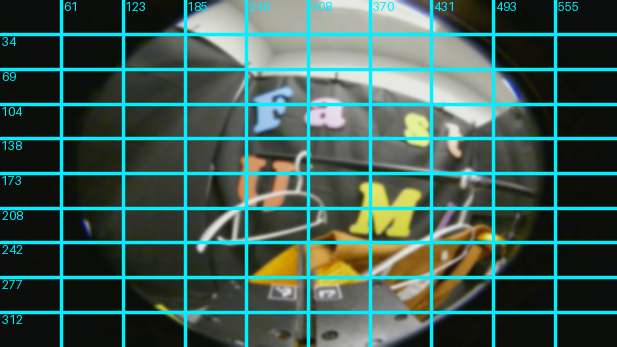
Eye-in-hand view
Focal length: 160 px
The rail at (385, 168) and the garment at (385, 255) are 13 centimetres apart.
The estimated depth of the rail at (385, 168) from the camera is 19 centimetres.
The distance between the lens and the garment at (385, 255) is 11 centimetres.
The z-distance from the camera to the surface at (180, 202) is 54 centimetres.
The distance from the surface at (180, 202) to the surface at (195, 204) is 9 centimetres.
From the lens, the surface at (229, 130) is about 74 centimetres away.
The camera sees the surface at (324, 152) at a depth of 72 centimetres.
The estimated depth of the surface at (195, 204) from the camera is 62 centimetres.
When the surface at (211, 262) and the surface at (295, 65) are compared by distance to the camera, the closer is the surface at (211, 262).
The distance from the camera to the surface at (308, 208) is 68 centimetres.
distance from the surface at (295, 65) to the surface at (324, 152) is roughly 146 centimetres
